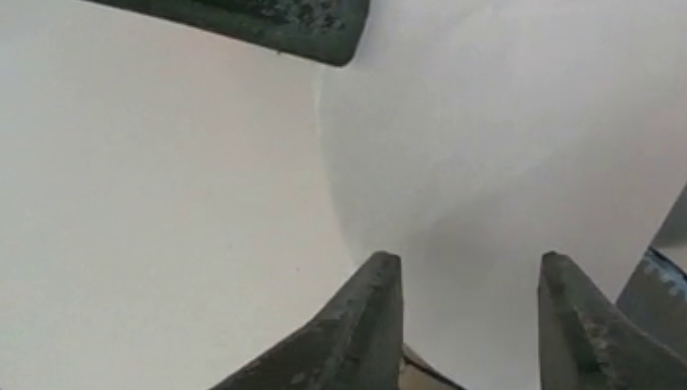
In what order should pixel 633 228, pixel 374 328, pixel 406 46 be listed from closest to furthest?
pixel 374 328 < pixel 406 46 < pixel 633 228

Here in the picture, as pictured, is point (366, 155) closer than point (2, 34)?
Yes

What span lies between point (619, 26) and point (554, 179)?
0.103ft

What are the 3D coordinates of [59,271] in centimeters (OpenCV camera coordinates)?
(-14.0, 3.8, 45.4)

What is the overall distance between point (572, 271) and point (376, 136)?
0.143 feet

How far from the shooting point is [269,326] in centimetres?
43.2

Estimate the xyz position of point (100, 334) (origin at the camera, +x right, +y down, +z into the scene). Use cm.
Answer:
(-11.6, 6.8, 44.0)

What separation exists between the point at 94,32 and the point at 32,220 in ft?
0.376

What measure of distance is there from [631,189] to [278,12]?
0.080 metres

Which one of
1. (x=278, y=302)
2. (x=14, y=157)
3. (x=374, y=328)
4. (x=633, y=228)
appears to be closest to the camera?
(x=374, y=328)

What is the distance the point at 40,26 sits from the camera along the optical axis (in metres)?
0.509

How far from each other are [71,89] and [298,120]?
0.127m

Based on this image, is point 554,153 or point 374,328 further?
point 554,153

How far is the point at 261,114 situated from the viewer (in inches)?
18.73

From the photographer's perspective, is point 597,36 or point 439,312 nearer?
point 597,36

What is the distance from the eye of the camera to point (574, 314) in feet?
0.348

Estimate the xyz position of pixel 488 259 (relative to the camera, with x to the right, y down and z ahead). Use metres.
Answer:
(0.029, 0.013, 0.164)

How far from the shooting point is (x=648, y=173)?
0.531ft

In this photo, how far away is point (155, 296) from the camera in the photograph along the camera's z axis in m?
0.444

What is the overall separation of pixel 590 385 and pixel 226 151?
397 millimetres

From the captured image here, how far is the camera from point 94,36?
1.654 ft

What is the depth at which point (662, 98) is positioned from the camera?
15.4cm

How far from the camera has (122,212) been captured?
1.518ft
